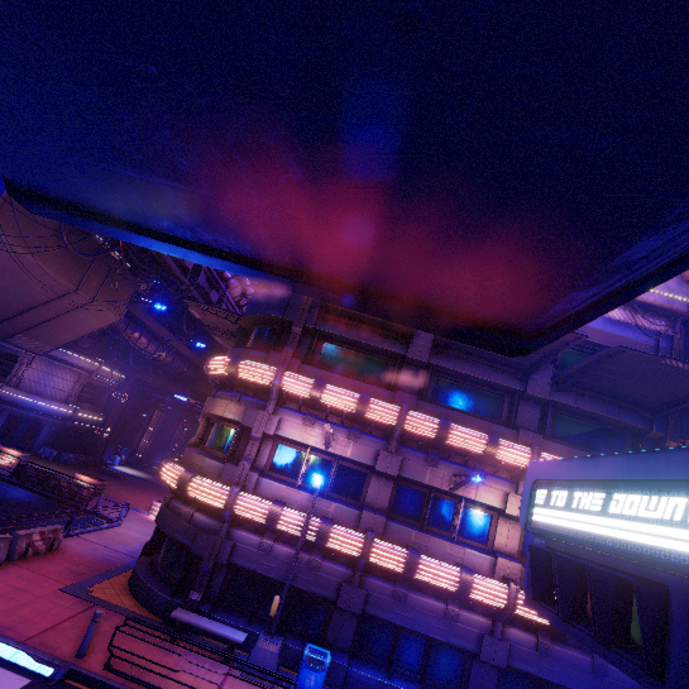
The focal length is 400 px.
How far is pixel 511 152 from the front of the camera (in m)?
1.12

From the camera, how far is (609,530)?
3.68m

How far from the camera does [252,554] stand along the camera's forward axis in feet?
47.9

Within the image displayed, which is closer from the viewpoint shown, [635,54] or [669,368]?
[635,54]

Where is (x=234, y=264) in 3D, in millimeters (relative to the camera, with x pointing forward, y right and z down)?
(2275, -621, -450)

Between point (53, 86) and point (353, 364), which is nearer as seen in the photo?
point (53, 86)

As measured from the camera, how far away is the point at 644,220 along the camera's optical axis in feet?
3.93

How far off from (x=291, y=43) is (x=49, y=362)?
4322 cm

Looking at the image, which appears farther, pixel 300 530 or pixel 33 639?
pixel 300 530

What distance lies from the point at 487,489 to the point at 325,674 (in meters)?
8.05

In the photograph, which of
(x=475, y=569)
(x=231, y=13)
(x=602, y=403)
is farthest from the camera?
(x=602, y=403)

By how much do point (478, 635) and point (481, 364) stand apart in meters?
9.59

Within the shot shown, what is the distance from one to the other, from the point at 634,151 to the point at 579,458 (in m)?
4.23

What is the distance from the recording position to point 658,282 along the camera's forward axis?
2.24 m

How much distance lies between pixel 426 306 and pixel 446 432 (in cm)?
1381

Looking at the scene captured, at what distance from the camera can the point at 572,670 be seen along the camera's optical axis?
13.6m

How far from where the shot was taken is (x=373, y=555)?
13.9 metres

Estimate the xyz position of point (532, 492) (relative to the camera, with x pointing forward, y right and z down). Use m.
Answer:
(5.29, 2.45, 1.92)

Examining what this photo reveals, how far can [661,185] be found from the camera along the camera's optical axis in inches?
42.2

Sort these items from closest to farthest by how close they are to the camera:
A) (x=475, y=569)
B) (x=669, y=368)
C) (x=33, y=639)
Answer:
(x=33, y=639) < (x=669, y=368) < (x=475, y=569)

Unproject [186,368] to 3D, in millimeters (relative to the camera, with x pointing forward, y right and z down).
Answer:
(40075, -15687, 2380)

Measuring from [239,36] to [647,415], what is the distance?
19696 millimetres

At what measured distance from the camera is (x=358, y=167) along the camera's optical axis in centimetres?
136
